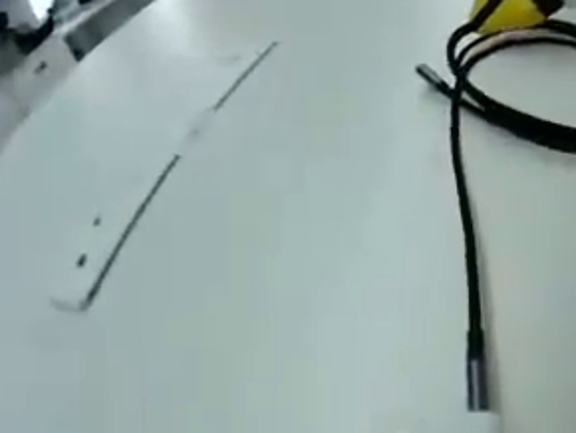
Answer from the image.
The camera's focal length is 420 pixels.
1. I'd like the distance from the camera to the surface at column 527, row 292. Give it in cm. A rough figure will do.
Approximately 14 cm.
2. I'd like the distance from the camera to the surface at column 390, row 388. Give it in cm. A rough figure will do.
Approximately 14 cm.
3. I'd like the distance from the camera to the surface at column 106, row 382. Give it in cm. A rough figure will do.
Approximately 19 cm.
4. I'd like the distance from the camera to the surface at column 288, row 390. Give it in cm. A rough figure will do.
Approximately 15 cm.
